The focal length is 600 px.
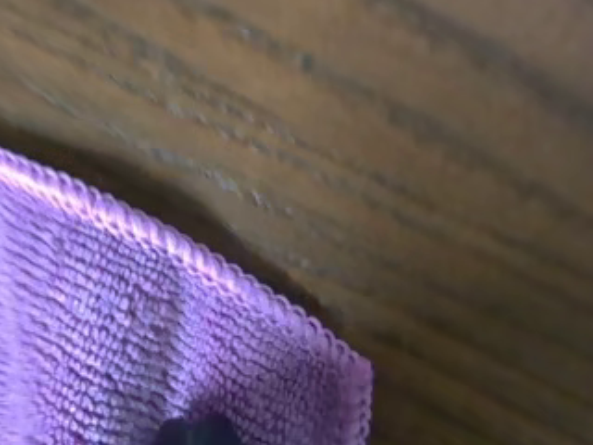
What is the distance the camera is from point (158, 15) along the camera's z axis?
10.2 cm

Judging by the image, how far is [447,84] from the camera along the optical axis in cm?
10.0

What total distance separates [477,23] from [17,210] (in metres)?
0.08

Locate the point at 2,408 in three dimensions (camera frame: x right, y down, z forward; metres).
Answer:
(-0.053, 0.034, 0.100)

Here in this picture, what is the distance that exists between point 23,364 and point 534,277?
0.09 meters

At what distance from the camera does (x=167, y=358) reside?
3.86 inches

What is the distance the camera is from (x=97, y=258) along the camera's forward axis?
9.8 cm

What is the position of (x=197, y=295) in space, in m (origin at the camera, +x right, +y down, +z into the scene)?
(-0.016, 0.012, 0.098)

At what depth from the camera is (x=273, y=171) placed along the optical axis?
10.0 cm

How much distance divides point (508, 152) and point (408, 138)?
0.01 metres

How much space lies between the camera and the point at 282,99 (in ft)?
0.33

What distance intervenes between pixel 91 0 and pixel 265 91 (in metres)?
0.04

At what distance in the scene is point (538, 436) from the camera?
9.7 centimetres

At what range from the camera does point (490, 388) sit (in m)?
0.10

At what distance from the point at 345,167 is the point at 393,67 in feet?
0.06

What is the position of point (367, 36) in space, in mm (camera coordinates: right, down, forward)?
(11, -30, 100)

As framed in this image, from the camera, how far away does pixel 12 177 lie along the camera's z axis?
0.10 metres
